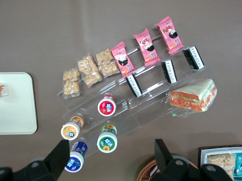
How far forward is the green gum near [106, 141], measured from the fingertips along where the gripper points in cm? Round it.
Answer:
Looking down the gripper's axis, the fingertips are behind the green gum near [106, 141] by 23 centimetres.
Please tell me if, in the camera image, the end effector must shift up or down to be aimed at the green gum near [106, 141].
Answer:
For the fingers to point right at the green gum near [106, 141], the wrist-cam view says move down.
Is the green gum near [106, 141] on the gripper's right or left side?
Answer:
For alignment with the green gum near [106, 141], the direction of travel is left.
